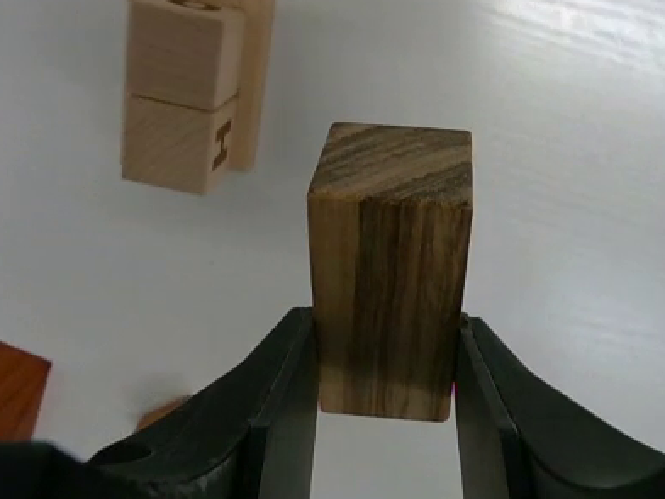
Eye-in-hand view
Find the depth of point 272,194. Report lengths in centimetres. 27.6 cm.
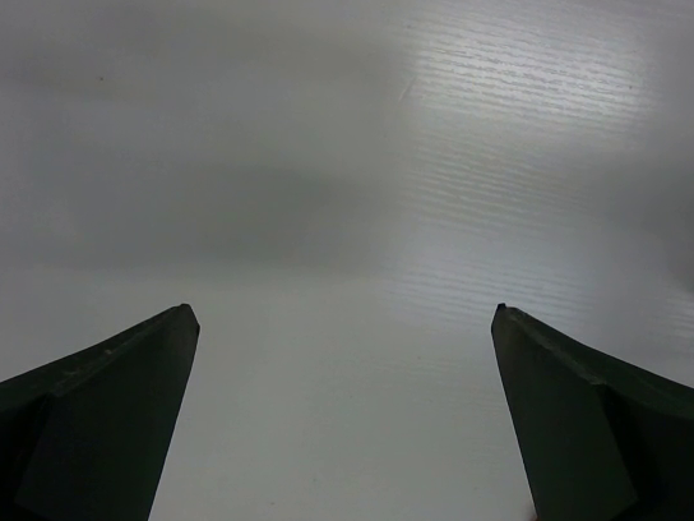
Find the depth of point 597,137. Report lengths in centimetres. 21.7 cm.
